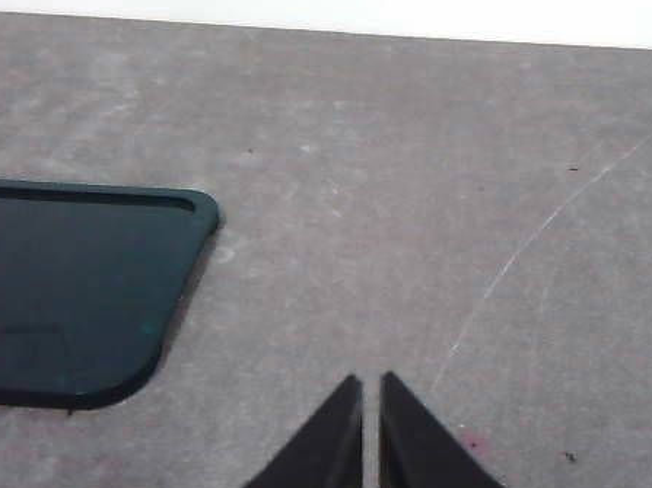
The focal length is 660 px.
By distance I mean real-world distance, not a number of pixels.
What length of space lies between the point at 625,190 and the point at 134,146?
0.329 m

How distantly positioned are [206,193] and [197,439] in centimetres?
18.8

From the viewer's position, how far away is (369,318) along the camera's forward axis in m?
0.312

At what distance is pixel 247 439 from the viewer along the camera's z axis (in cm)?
25.4

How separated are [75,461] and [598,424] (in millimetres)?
200

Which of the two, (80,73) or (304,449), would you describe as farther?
(80,73)

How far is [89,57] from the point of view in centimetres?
60.2

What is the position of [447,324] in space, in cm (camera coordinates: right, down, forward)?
(5.8, 3.8, 30.9)

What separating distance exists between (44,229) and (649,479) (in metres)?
0.315

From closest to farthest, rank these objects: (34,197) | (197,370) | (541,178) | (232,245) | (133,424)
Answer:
(133,424) → (197,370) → (232,245) → (34,197) → (541,178)

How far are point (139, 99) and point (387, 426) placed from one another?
0.474 m

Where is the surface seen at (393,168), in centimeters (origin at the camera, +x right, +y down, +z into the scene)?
(4.5, -5.1, 44.0)

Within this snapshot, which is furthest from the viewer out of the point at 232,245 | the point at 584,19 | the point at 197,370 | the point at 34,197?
the point at 584,19

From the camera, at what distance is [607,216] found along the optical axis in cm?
39.1

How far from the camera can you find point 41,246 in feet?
1.159

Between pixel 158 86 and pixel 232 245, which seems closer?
pixel 232 245

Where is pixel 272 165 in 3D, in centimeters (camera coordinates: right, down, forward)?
(-3.6, -5.3, 44.1)

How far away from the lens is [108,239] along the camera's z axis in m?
0.359

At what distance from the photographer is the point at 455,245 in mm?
364

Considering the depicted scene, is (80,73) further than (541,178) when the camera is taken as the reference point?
Yes

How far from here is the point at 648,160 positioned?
454 mm

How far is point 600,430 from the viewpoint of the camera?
25.7 centimetres

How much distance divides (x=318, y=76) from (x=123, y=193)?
0.247 metres
